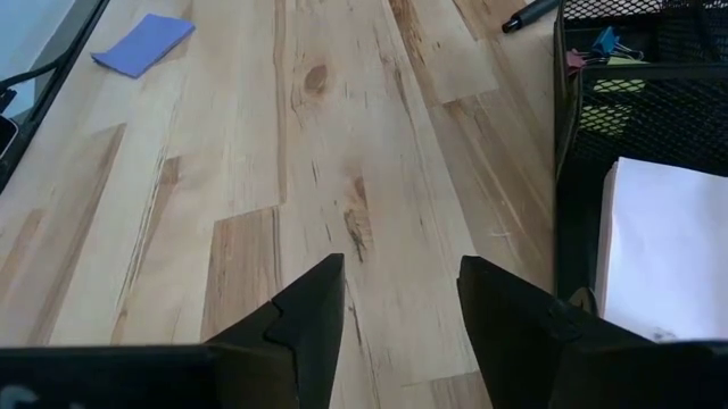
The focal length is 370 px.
Determine the axial distance between the fingertips and the organizer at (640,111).
Answer: Approximately 4.5 centimetres.
You're looking through the wrist camera. How would you move to aim straight at the organizer?
Answer: Right 9.0 centimetres; up 4.0 centimetres.
